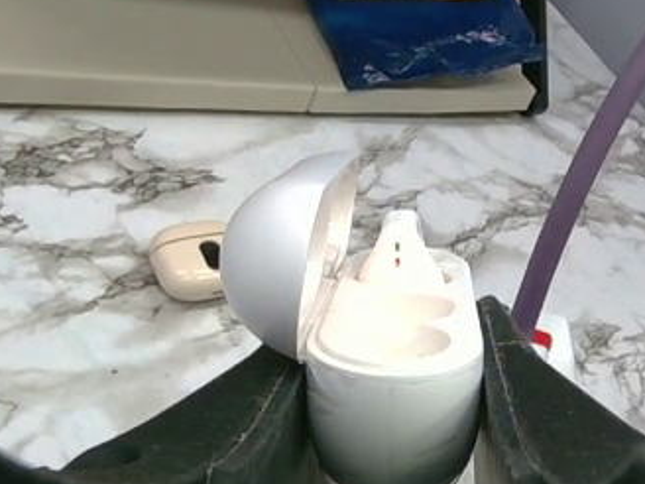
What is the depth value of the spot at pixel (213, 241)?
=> Close to 43.1 centimetres.
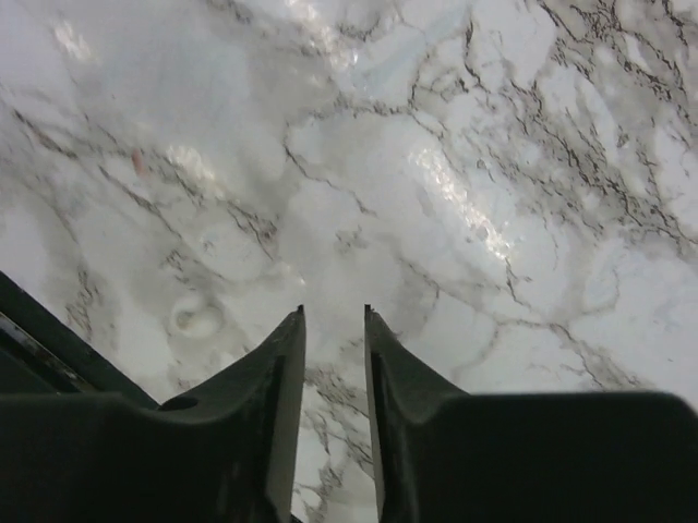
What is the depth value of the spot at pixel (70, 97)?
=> Close to 18.8 centimetres.
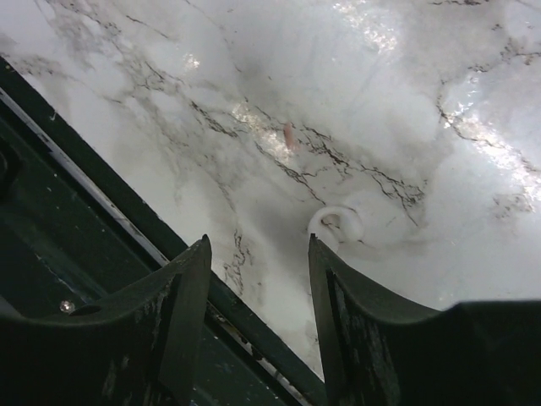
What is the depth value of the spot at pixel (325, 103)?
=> Close to 15.8 centimetres.
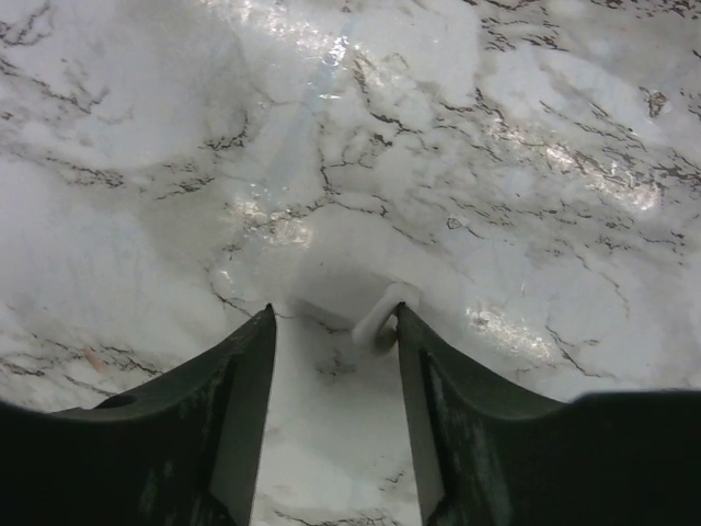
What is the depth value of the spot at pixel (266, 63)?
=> Close to 14.1 centimetres.
